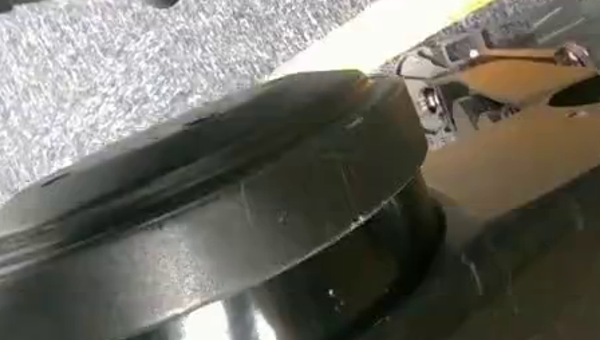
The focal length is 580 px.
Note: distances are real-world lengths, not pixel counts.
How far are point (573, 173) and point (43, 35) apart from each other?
2.906 feet

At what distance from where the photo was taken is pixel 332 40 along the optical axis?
638 mm

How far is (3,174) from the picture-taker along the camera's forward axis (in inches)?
39.06

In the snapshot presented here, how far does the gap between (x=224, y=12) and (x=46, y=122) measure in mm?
399

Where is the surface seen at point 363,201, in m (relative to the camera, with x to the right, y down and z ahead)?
(0.011, 0.005, 0.100)

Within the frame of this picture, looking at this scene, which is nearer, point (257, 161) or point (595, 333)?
point (257, 161)

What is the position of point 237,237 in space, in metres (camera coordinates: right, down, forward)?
(-0.010, 0.011, 0.090)

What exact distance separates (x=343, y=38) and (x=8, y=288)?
57.1 centimetres

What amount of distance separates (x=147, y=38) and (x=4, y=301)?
28.25 inches

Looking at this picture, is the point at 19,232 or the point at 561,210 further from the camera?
the point at 561,210

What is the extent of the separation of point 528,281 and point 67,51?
854 mm

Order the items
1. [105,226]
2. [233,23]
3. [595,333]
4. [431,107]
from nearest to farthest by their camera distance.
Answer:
[105,226] < [595,333] < [431,107] < [233,23]

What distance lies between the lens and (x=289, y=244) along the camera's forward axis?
0.302 ft

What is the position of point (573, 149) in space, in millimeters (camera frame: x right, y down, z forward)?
(71, -5, 153)

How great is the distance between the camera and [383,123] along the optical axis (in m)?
0.107

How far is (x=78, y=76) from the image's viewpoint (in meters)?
0.848

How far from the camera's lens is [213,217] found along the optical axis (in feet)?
0.290

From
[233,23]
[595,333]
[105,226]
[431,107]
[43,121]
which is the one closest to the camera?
[105,226]

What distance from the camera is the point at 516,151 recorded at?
0.168 m

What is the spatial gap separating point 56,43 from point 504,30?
0.642m

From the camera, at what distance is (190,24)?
72.6cm

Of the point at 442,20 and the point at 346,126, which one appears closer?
the point at 346,126

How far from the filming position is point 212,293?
89mm
